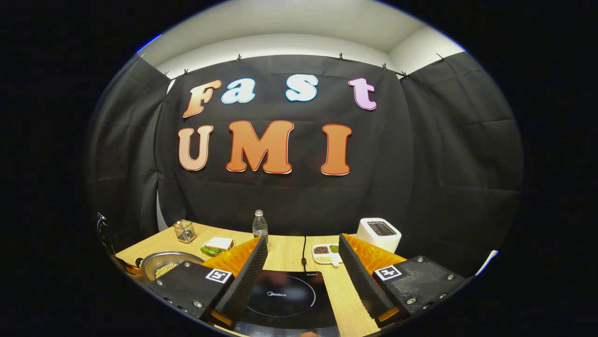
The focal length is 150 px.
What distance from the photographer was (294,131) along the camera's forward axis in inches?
29.36

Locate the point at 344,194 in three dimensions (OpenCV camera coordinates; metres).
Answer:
(0.235, 0.135, 0.761)

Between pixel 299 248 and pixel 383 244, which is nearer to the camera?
pixel 383 244

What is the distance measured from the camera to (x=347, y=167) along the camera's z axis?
75.8 centimetres

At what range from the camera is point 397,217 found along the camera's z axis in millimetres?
770

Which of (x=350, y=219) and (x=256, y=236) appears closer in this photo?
(x=256, y=236)

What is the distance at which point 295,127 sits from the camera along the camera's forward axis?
2.445ft

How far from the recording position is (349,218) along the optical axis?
76.4 centimetres

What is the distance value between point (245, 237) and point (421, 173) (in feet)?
3.63

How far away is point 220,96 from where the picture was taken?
28.25 inches

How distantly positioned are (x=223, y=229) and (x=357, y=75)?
4.547 ft

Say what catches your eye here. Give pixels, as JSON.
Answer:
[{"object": "pot", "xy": [168, 264]}, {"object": "induction cooktop", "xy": [285, 297]}]

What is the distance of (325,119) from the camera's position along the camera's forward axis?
74.8 centimetres

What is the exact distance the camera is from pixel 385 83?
29.67 inches

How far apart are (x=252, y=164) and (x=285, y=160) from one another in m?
0.17

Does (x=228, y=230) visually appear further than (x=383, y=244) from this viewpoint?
Yes

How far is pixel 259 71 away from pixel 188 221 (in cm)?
107.6

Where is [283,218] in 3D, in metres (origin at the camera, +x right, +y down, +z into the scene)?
(-0.088, 0.282, 0.759)
